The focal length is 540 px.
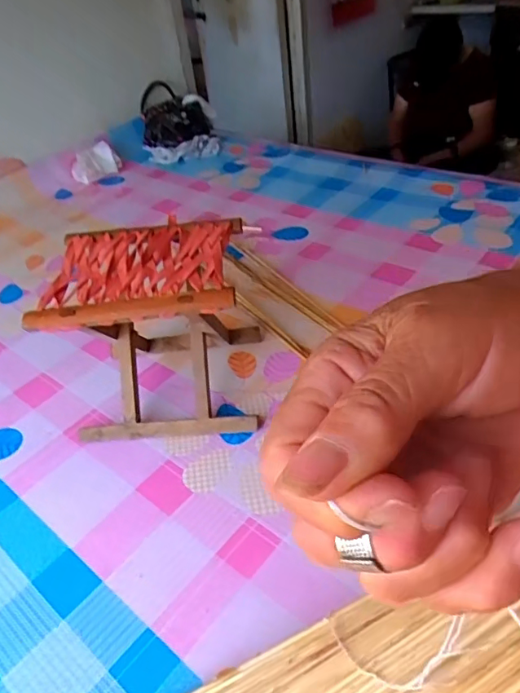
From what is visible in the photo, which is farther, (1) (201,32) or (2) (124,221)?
(1) (201,32)

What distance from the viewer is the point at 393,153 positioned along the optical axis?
2177 millimetres

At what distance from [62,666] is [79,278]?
0.488 m

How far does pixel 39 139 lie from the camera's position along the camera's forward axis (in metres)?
1.527

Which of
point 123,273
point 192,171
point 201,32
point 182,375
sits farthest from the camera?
point 201,32

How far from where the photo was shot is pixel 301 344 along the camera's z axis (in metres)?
0.954

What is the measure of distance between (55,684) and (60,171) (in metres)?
1.382

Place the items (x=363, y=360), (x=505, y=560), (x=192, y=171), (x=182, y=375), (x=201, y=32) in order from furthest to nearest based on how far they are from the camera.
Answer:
(x=201, y=32), (x=192, y=171), (x=182, y=375), (x=363, y=360), (x=505, y=560)

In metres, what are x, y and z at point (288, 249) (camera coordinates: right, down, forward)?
(0.062, -0.214, 1.188)

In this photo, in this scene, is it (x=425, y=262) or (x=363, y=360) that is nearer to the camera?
(x=363, y=360)

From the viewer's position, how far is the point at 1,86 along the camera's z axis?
4.653 ft

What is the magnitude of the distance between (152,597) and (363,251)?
76.7 centimetres

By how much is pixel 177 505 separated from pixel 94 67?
1285 millimetres

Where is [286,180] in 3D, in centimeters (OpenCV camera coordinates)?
(7.1, -44.6, 144.2)

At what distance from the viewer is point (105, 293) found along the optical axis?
28.41 inches

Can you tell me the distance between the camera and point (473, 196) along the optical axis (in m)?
1.192

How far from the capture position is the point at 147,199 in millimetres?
1488

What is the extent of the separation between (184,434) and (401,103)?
165.2 cm

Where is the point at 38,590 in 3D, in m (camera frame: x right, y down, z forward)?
(-0.277, 0.306, 0.672)

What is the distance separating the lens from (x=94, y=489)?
779mm

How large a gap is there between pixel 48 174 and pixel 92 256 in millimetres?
947

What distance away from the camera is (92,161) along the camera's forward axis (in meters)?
1.586

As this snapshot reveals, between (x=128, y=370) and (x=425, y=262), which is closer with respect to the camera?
(x=128, y=370)
